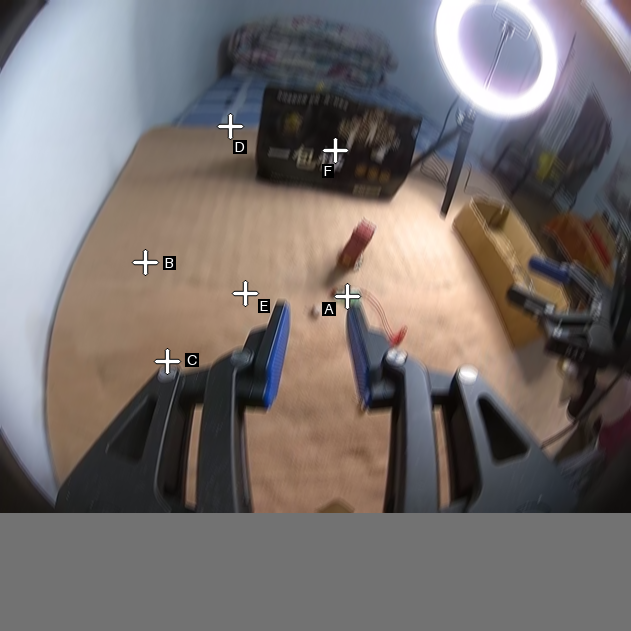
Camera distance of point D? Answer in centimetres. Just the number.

49.1

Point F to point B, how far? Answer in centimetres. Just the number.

29.7

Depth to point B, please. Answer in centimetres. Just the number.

22.9

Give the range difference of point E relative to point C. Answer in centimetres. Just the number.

6.4

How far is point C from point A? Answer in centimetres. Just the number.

20.0

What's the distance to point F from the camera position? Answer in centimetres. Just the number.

33.8

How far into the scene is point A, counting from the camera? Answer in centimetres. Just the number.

26.5

